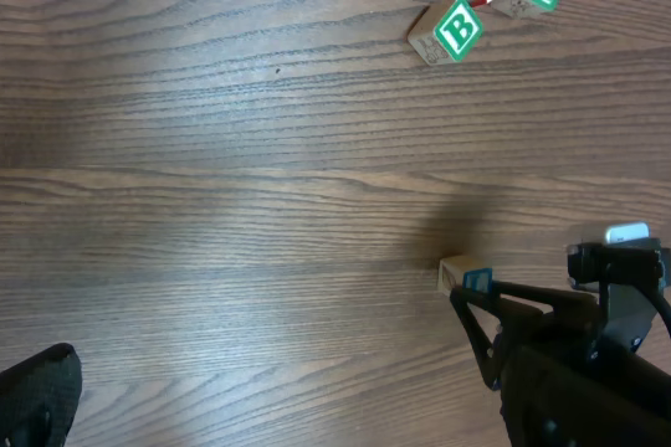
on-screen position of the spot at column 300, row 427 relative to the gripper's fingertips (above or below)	below
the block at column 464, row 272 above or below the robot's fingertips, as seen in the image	above
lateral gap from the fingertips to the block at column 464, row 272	right: 6 inches
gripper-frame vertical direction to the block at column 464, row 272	down
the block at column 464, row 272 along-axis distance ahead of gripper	8 inches
